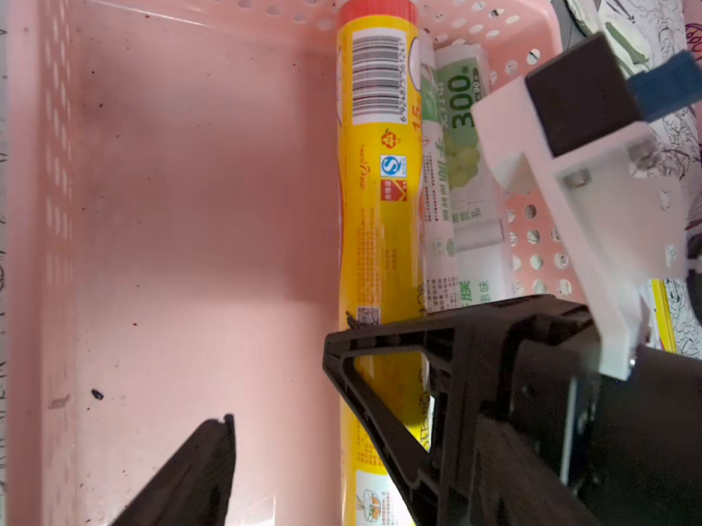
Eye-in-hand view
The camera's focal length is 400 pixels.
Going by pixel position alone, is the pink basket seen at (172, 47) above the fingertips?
yes
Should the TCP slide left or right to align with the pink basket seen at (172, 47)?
left
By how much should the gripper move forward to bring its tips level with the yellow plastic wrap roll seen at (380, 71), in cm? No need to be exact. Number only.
12
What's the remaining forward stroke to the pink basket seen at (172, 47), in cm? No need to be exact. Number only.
15
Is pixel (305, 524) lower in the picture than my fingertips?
yes
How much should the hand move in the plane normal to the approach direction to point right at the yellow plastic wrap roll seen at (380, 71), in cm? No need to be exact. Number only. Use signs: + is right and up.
1, 6
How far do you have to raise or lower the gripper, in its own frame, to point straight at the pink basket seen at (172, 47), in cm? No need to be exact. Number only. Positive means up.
7
